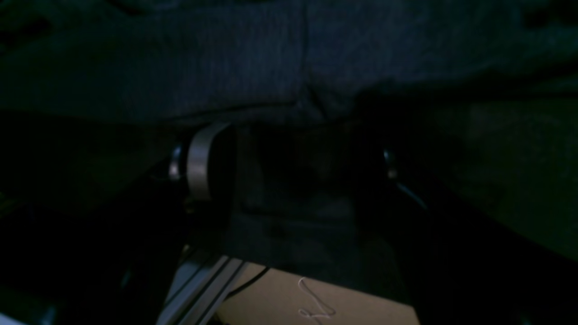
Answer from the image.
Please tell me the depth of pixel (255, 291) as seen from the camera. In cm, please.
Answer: 151.9 cm or so.
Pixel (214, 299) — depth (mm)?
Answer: About 320 mm.
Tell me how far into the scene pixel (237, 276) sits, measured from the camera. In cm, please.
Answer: 35.9 cm, roughly.
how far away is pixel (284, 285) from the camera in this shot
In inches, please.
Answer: Pixel (284, 285) sits about 54.6 in away.
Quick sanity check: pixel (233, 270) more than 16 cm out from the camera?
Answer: Yes.
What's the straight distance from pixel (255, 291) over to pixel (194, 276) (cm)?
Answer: Best guess: 138.8 cm.
